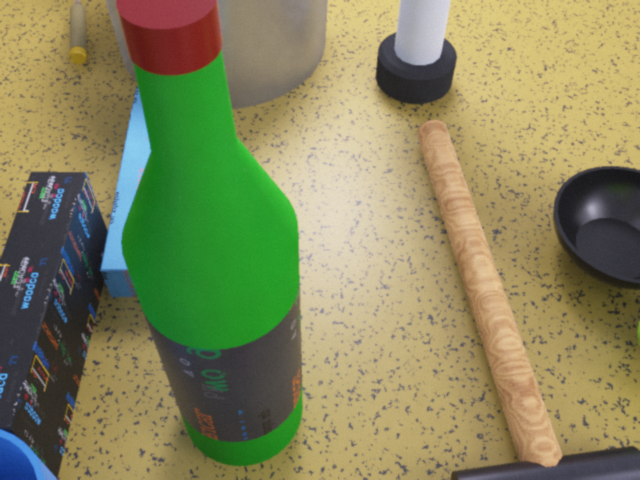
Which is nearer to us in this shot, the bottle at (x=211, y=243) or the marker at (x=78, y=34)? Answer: bottle
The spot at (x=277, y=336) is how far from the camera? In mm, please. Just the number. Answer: 325
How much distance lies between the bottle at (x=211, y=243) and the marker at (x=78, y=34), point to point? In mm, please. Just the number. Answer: 471
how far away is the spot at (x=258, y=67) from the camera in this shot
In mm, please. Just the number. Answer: 590
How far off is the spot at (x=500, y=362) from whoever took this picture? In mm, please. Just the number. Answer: 449
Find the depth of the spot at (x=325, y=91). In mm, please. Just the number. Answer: 634
